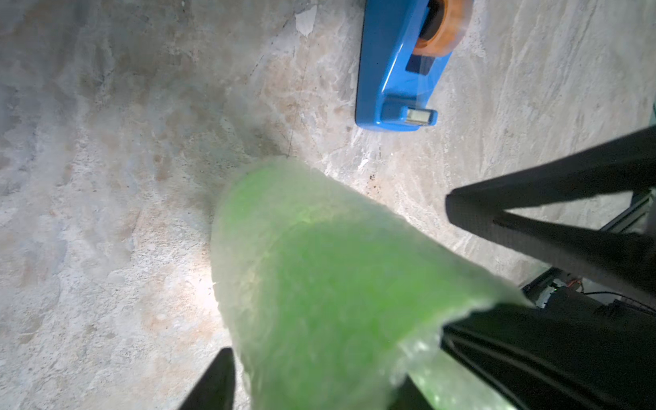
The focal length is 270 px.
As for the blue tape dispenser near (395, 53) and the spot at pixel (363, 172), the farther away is the spot at pixel (363, 172).
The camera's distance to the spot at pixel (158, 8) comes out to 14.6 cm.
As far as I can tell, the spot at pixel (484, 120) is 29.9 cm from the camera.
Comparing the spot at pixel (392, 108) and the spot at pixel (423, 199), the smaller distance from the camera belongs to the spot at pixel (392, 108).
